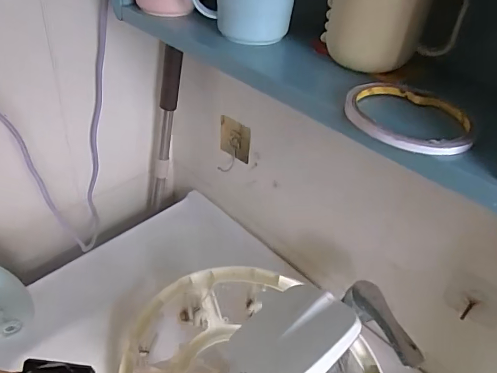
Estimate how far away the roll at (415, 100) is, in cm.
31.2
